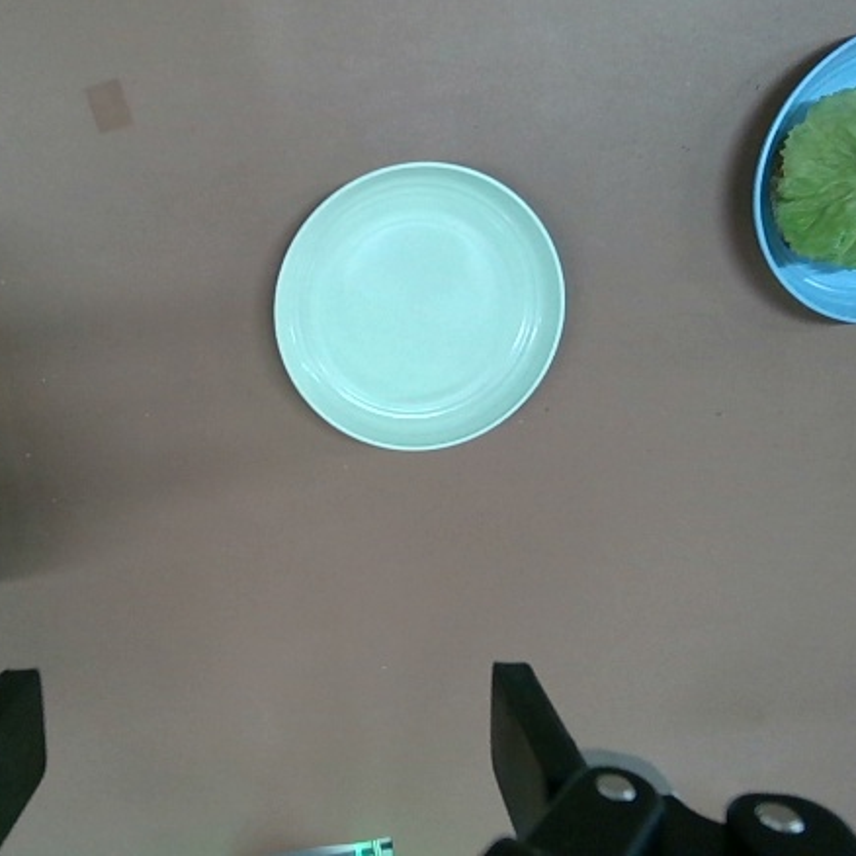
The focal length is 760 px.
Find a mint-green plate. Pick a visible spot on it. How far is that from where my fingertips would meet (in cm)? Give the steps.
Where the fingertips would meet: pixel (273, 681), depth ≈ 16.4 cm
Mint-green plate: pixel (421, 298), depth ≈ 53.0 cm
Ahead = object depth - fingertip depth = 53.0 - 16.4 = 36.6 cm
Right of the fingertips ≈ 8.0 cm
Down from the fingertips ≈ -13.0 cm
Straight-line distance = √(ahead² + right² + down²) = √(36.6² + 8.0² + (-13.0)²) = 39.7 cm
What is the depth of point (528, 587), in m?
0.607
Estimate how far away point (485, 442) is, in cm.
57.0
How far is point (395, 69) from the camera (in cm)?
49.3
